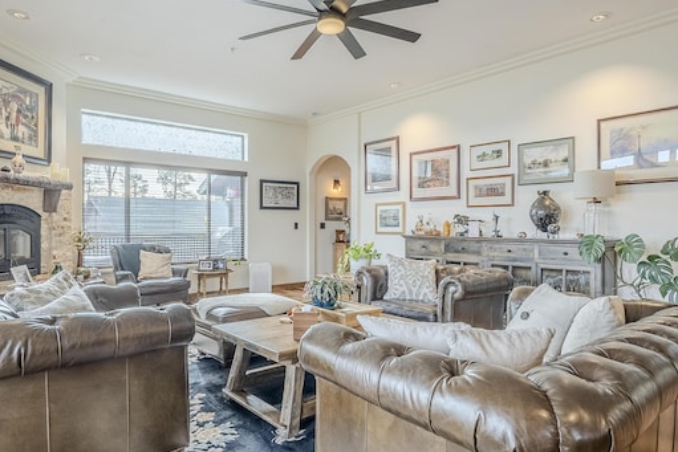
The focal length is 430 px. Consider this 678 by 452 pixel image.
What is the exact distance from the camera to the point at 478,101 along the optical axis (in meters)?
5.39

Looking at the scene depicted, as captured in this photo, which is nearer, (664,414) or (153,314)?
(664,414)

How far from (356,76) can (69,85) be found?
376cm

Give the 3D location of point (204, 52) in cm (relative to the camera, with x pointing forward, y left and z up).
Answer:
(461, 147, 190)

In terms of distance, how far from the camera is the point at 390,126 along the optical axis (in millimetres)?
6482

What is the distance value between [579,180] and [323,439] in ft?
11.7

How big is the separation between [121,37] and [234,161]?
2995 millimetres

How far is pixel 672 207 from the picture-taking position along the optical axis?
394 cm

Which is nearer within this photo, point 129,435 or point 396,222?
point 129,435

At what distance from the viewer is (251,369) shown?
3515 millimetres

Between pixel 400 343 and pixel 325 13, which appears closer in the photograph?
pixel 400 343

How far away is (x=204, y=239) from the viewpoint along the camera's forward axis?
6.86 m

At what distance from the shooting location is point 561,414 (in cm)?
98

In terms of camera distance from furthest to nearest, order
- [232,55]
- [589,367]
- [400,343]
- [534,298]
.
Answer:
1. [232,55]
2. [534,298]
3. [400,343]
4. [589,367]

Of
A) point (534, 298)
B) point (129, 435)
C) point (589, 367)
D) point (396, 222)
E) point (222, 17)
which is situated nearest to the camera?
point (589, 367)

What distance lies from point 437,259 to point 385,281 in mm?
1072

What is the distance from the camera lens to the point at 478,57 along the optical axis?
16.1 ft

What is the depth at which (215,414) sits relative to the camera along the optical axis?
8.88 feet

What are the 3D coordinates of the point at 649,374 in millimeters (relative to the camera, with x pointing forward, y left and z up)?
(1245, -871, -416)

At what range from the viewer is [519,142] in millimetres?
5001

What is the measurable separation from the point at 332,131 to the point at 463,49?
321cm

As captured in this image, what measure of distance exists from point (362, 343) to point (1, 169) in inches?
181

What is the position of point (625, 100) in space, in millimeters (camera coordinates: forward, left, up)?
(4197, -2753, 1217)
